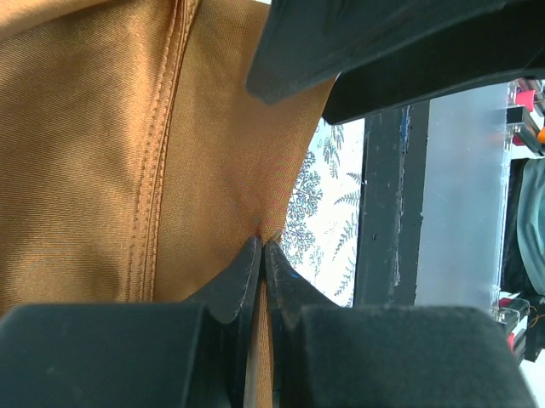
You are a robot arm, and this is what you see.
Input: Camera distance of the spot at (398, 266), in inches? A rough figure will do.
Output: ~13 inches
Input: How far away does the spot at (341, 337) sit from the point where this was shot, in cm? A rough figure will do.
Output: ~3 centimetres
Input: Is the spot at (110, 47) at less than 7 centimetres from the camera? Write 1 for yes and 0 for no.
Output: 0
